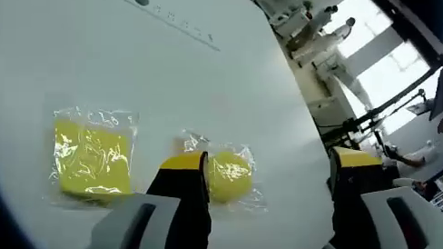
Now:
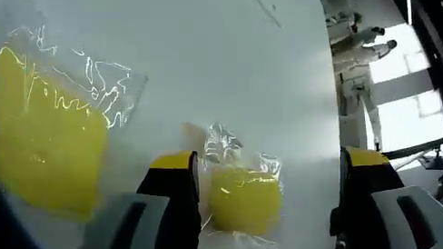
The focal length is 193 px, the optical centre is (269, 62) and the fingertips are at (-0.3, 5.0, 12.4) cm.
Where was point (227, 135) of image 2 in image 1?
[196, 136]
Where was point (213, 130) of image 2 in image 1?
[187, 134]
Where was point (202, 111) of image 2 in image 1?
[181, 125]
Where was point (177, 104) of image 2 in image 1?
[161, 124]
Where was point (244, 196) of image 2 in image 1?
[220, 173]
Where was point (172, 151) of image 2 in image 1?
[175, 154]
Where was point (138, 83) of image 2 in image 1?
[136, 117]
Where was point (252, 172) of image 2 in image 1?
[224, 157]
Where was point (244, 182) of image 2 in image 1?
[220, 166]
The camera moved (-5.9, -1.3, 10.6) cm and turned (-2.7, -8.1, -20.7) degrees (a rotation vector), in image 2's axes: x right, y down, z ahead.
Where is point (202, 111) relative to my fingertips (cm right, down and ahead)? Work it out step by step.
In image 1: (181, 125)
Lens distortion: large, but it has little effect on this depth
Without the rotation = (181, 125) rotated by (2.7, 8.1, 20.7) degrees = (199, 84)
Parallax in y = 84 - 111 = -27 px
Pixels from centre = 84 - 62 = 22 px
Depth = (focal length * move down - pixels from centre * move ahead) / parallax = (193 * (-1.3) - 22 * 10.6) / (-27) = (-250.9 - 233.2) / (-27) = -484.1 / (-27) = 17.9 cm
Right of the camera: about -6.7 cm
Down from the camera: about 4.8 cm
From the fingertips = (right, down, depth) - fingertips = (-6.7, 4.8, 17.9) - (-0.3, 5.0, 12.4) = (-6.4, -0.2, 5.5) cm
Between the fingers? no
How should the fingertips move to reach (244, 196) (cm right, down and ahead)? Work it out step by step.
In image 1: (220, 173)
Lens distortion: too large to triangulate
Estimated depth: about 14.3 cm
Right of the camera: about -2.3 cm
Down from the camera: about 12.1 cm
From the fingertips = (right, down, depth) - fingertips = (-2.3, 12.1, 14.3) - (-0.3, 5.0, 12.4) = (-2.0, 7.1, 1.9) cm
Between the fingers? no
